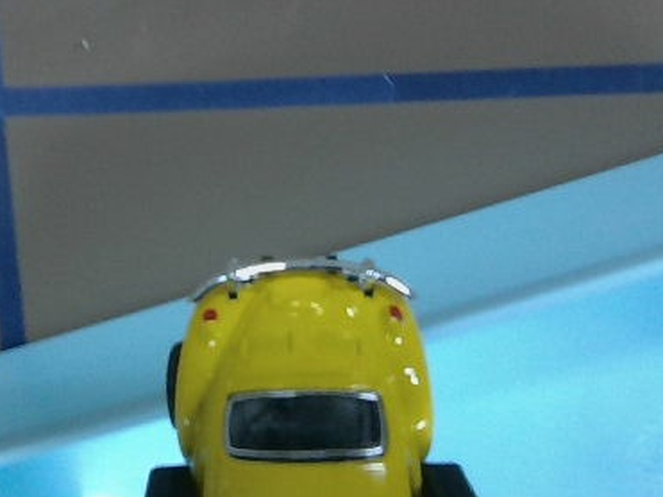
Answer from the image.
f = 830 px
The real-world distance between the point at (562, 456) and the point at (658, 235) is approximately 0.13 meters.
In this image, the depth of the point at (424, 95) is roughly 0.29 meters.
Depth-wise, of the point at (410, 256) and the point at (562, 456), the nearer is the point at (410, 256).
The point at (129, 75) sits 0.28 meters from the camera.
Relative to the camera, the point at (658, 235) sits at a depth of 0.22 meters.
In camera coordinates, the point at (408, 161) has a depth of 0.29 meters.
